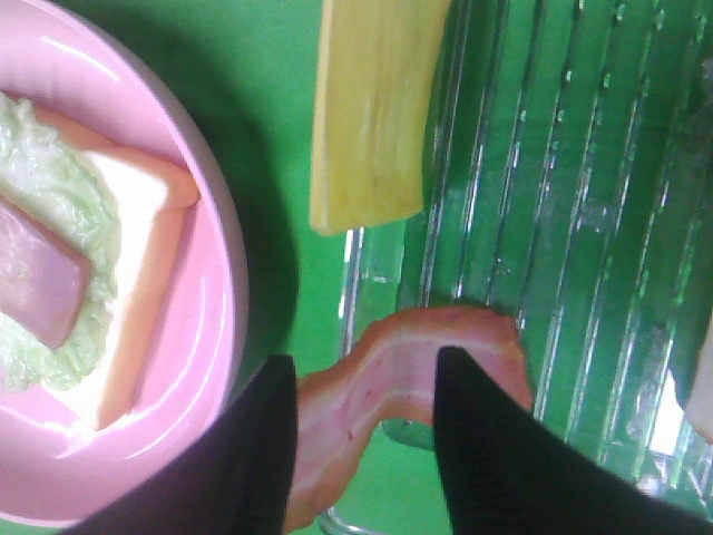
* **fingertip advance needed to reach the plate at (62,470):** 0.092 m
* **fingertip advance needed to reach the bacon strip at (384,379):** 0.055 m
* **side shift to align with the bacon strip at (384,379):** 0.010 m to the right
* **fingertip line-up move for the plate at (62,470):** 0.124 m to the left, 0.103 m down
